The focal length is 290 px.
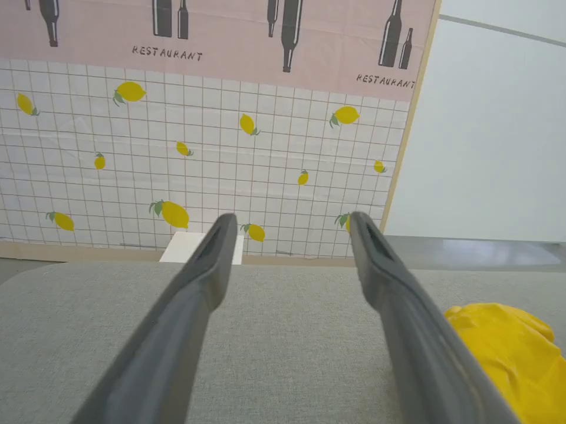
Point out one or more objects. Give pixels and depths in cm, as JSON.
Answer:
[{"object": "garment", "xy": [524, 353], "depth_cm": 22.0}]

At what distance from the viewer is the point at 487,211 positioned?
1.188m

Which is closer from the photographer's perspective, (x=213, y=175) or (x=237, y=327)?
(x=237, y=327)

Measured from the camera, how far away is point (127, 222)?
0.884 m

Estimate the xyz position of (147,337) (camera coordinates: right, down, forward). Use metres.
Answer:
(-0.029, 0.027, 0.062)

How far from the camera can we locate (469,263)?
1.204 m

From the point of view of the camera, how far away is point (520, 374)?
21.5 cm

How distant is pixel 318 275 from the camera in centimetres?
43.2

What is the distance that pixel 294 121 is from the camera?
79.7cm

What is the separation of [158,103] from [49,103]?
0.930ft

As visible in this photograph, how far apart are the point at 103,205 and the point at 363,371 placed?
864 millimetres

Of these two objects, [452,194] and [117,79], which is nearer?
[117,79]

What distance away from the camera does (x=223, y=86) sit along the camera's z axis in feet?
2.431

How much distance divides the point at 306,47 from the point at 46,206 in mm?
884

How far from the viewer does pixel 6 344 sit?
0.890 ft

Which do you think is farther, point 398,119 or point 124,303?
point 398,119

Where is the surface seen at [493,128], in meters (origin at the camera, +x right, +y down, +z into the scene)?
(0.781, -0.310, 1.036)

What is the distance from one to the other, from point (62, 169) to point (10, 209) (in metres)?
0.227
